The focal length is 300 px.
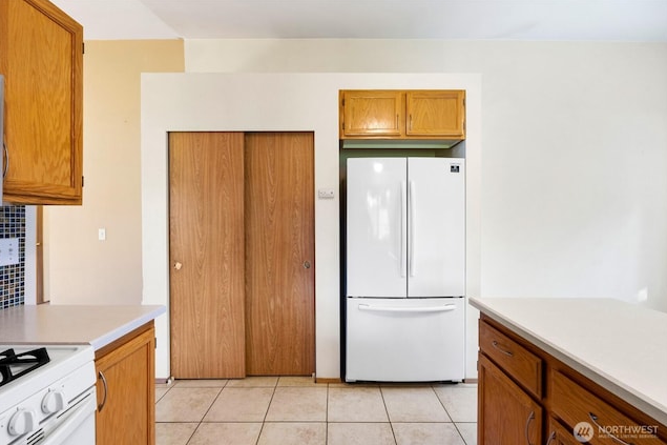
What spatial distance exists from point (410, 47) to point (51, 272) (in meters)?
4.16

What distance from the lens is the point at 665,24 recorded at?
272 centimetres

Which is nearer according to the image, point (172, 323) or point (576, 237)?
point (172, 323)

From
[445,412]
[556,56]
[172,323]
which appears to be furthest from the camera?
[556,56]

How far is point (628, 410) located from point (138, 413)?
5.61 feet

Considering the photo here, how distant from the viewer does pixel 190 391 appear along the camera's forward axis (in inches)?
92.3

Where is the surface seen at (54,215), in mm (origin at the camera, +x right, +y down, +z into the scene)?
(-2742, -72, 2986)

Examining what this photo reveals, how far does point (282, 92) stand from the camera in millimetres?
2454

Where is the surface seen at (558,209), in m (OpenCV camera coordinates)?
(2.20, -0.12, 2.97)

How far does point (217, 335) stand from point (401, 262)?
62.9 inches

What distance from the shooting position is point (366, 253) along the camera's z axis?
93.0 inches

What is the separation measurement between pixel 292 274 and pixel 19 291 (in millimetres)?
1598

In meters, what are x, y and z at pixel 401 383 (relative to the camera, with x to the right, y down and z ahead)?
(0.55, 1.30, 2.45)

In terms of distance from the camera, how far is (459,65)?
9.70ft

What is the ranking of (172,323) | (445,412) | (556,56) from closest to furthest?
(445,412)
(172,323)
(556,56)

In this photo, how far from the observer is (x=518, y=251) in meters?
2.96

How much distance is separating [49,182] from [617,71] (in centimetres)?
453

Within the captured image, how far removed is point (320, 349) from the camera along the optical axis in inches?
97.1

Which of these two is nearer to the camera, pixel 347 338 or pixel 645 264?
pixel 347 338

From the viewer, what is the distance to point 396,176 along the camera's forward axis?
7.66 feet

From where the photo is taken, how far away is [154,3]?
2.45 meters

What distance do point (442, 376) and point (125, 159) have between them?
3507 millimetres
